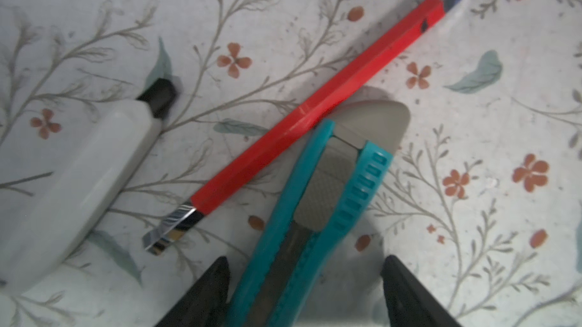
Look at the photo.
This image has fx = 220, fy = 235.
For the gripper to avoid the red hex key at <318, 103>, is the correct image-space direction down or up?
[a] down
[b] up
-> a
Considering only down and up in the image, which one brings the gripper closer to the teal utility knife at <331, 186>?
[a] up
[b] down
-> a
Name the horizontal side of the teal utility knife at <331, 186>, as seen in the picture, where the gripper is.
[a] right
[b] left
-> b
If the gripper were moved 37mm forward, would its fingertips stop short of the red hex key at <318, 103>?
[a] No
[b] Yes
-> a
